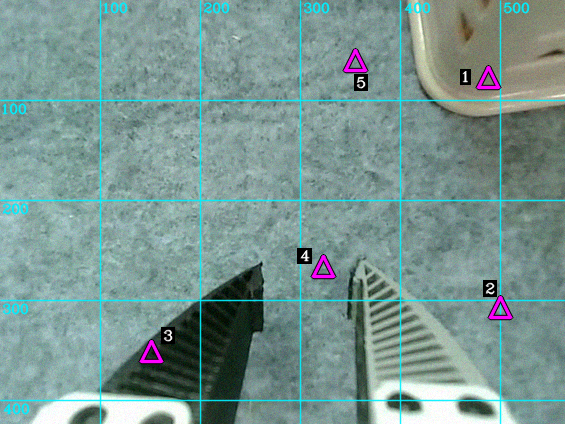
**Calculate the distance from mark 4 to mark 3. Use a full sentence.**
Measured point to point, mark 4 and mark 3 are 5.7 centimetres apart.

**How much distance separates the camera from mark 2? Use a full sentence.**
From the viewpoint of this photo, mark 2 is 11.8 centimetres away.

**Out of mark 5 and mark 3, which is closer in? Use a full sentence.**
Comparing mark 5 and mark 3, the smaller distance from the camera belongs to mark 3.

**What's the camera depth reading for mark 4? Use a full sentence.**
Mark 4 is at a depth of 12.6 centimetres.

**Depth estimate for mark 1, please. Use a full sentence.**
In camera coordinates, mark 1 has a depth of 11.1 centimetres.

